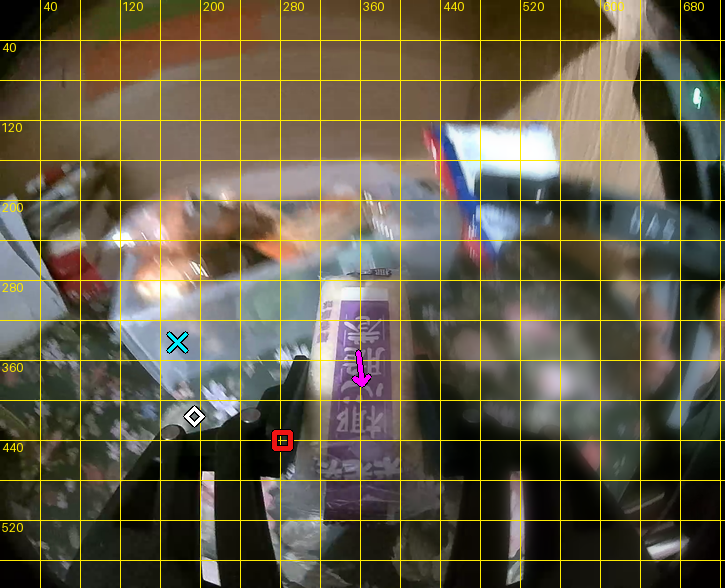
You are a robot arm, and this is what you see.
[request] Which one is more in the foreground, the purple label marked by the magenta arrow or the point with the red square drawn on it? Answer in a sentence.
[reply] Of the two, the purple label marked by the magenta arrow and the point with the red square drawn on it, the one nearest the camera is the point with the red square drawn on it.
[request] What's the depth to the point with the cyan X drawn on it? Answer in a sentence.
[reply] From where the picture was taken, the point with the cyan X drawn on it is about 13.3 cm away.
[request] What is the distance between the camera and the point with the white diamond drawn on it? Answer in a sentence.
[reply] In camera coordinates, the point with the white diamond drawn on it has a depth of 14.4 cm.
